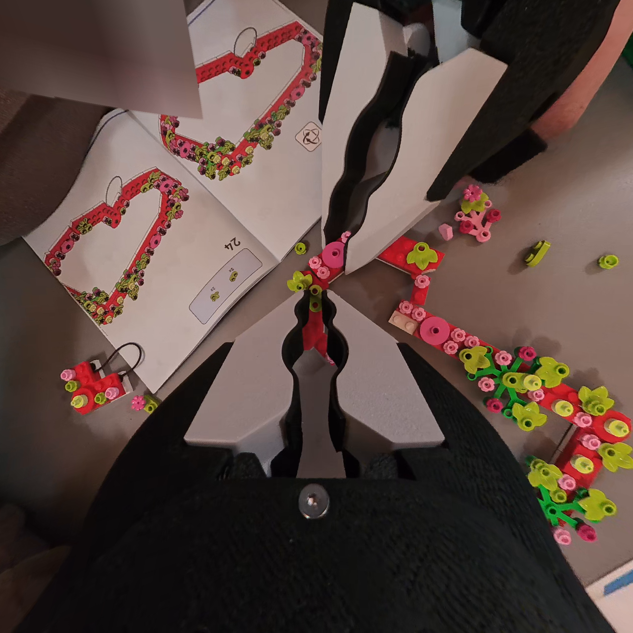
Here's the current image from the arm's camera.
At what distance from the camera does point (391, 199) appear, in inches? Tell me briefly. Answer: Roughly 4.5 in.
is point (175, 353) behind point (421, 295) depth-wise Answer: yep
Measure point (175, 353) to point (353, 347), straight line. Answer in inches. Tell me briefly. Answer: Close to 5.5 in.
